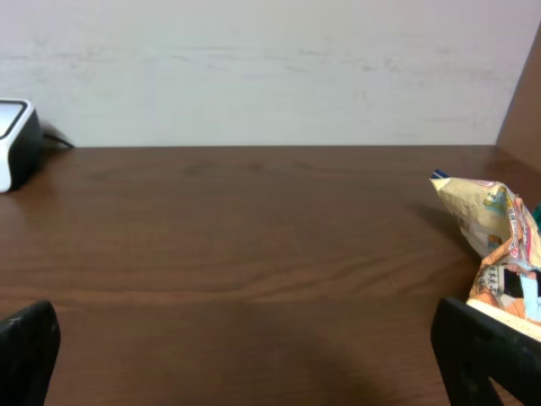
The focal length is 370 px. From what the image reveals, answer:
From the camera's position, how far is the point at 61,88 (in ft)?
1.702

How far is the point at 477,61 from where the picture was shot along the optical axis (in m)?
0.618

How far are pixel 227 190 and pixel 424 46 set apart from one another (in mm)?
389

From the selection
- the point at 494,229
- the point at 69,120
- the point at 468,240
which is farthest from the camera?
the point at 69,120

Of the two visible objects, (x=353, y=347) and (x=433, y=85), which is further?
(x=433, y=85)

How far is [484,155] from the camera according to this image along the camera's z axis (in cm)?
65.3

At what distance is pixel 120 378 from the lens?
0.249 m

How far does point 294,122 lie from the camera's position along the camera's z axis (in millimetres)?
617

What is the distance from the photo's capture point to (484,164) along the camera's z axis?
0.620 meters

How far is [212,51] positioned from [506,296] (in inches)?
18.38

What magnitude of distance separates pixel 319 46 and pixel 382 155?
0.668 ft

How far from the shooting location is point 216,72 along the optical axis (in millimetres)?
551

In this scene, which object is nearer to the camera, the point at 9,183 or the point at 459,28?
the point at 9,183

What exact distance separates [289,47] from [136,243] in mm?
369

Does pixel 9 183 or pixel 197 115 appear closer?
pixel 9 183

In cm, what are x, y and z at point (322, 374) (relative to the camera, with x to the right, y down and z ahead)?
(3.7, 12.4, 26.7)

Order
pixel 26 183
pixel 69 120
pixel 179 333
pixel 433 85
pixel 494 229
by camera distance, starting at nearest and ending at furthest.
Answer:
pixel 179 333 → pixel 494 229 → pixel 26 183 → pixel 69 120 → pixel 433 85

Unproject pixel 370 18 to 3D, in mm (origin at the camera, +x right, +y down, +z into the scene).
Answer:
(147, -275, 555)

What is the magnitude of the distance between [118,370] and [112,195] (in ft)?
0.846

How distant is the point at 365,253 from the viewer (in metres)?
0.395

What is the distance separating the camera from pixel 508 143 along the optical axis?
66.9cm

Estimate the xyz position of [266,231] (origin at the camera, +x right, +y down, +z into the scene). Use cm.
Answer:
(-0.5, 3.2, 41.3)

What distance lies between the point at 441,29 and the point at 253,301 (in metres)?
0.519
